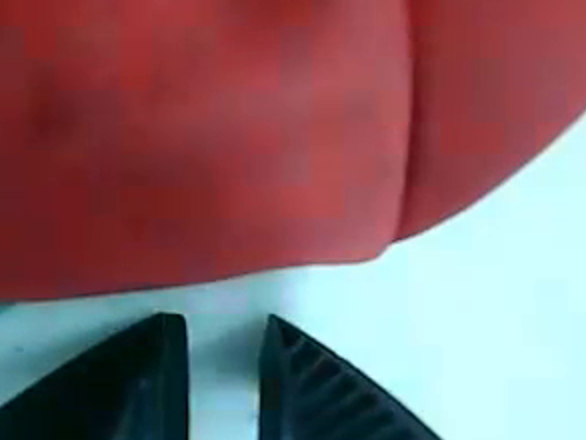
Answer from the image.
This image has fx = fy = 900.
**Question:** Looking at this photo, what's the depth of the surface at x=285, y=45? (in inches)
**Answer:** I'd say 4.6 in.

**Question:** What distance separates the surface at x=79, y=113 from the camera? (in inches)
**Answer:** 4.4 in from the camera.

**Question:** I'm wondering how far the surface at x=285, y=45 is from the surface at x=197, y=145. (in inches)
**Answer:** Best guess: 0.7 in.

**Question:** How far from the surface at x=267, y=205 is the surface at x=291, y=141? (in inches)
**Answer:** About 0.4 in apart.

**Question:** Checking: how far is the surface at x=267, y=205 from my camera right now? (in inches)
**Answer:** Roughly 4.9 in from the viewpoint.

